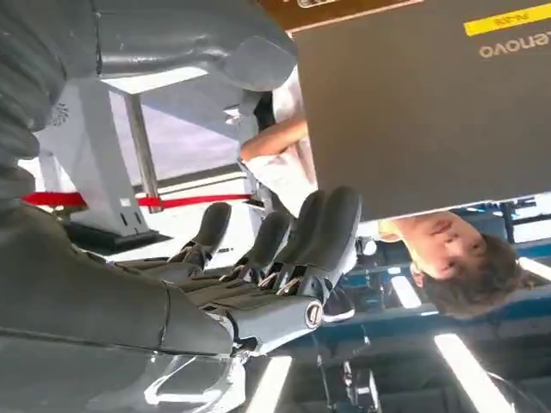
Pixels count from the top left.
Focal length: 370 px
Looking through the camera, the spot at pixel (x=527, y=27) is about twenty-seven centimetres away.
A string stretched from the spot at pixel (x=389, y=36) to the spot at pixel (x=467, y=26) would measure six centimetres.
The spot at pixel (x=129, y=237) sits one hundred forty-one centimetres from the camera.
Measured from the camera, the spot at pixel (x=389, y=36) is twenty-nine centimetres away.
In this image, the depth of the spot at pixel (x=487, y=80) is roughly twenty-seven centimetres.
